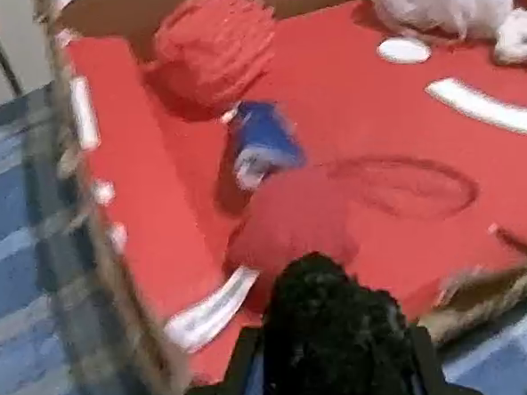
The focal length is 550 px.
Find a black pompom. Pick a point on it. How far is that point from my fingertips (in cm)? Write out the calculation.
Where the fingertips would meet: at (331, 347), depth ≈ 13.1 cm
Black pompom: at (338, 360), depth ≈ 9.7 cm
Ahead = object depth - fingertip depth = 9.7 - 13.1 = -3.4 cm
Right of the fingertips ≈ 0.1 cm
Down from the fingertips ≈ -0.7 cm
Straight-line distance = √(ahead² + right² + down²) = √((-3.4)² + 0.1² + (-0.7)²) = 3.5 cm
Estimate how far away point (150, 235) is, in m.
0.203
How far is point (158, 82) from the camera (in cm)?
30.6
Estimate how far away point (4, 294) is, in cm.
21.4
